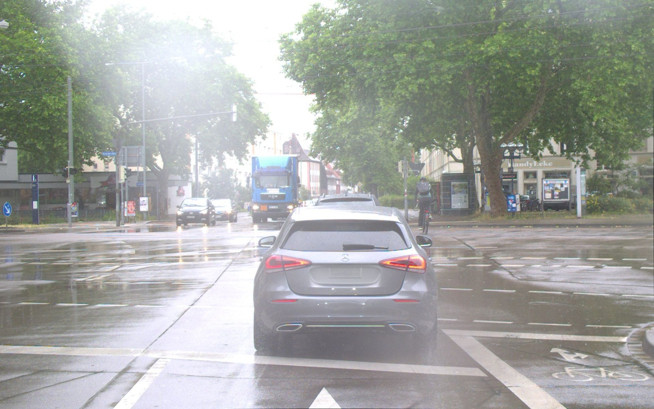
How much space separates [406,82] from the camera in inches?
2165

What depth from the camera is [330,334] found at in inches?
412

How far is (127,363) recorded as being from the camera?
1082 centimetres

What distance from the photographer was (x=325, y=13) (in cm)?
6135

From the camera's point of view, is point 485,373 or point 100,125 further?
point 100,125

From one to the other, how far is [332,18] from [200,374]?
5173cm

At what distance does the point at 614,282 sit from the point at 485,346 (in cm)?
950

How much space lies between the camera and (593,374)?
33.0ft

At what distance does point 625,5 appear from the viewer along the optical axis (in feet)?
174

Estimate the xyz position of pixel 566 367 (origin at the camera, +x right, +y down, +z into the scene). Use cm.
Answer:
(216, 148, 1042)

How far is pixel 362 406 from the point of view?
844 cm

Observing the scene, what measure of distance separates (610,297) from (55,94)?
62.2 meters

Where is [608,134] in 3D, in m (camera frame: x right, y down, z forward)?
(15.79, -3.62, 65.08)

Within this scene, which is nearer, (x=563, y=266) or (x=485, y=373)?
(x=485, y=373)

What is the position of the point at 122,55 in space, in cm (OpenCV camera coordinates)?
(-1375, -977, 7927)

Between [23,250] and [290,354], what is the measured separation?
4242cm

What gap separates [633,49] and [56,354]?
1818 inches

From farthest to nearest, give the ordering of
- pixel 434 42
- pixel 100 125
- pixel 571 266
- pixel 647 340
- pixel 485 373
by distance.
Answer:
pixel 100 125, pixel 434 42, pixel 571 266, pixel 647 340, pixel 485 373

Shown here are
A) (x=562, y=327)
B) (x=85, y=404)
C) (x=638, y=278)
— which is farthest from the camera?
(x=638, y=278)

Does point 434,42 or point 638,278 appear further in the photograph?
point 434,42

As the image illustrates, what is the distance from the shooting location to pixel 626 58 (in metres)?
52.9

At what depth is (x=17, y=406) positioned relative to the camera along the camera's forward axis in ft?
28.9

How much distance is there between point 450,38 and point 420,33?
33.5ft
